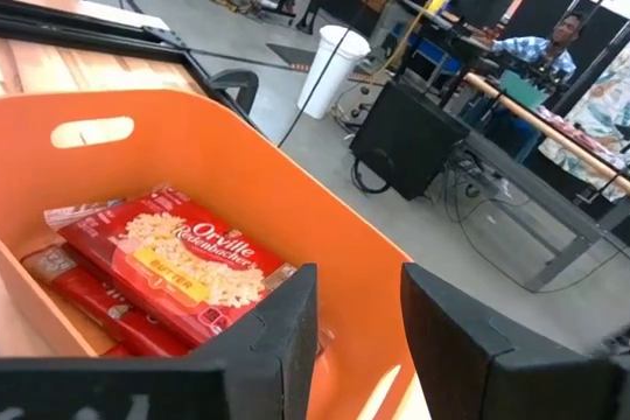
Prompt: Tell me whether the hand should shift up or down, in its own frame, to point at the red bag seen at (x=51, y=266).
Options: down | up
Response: down

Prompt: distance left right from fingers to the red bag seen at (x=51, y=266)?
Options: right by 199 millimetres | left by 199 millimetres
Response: left by 199 millimetres

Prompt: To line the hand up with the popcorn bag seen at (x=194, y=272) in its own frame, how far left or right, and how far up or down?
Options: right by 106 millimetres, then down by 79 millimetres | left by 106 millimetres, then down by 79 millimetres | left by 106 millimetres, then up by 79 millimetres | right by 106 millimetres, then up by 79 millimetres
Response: left by 106 millimetres, then down by 79 millimetres

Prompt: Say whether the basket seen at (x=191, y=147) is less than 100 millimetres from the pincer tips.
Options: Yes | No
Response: No

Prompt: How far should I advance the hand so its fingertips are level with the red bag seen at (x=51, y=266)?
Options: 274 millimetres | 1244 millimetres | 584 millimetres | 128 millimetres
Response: 128 millimetres

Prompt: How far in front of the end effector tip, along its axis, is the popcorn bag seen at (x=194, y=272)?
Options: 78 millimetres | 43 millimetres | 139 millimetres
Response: 139 millimetres

